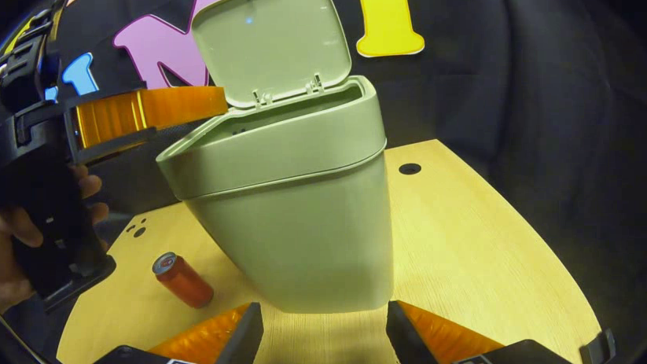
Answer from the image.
Find the difference in distance from the camera, pixel (314,77) versus pixel (439,336). Answer: Around 216 millimeters deeper.
Give me the depth of pixel (358,283). Answer: 246 millimeters, roughly.
camera-to-pixel (137,216) minus camera-to-pixel (446,248)? Answer: My estimate is 447 millimeters.
Distance of pixel (342,249) from the lens? Answer: 213 millimeters, roughly.
distance from pixel (314,77) to pixel (137,216)? Answer: Roughly 919 millimeters.
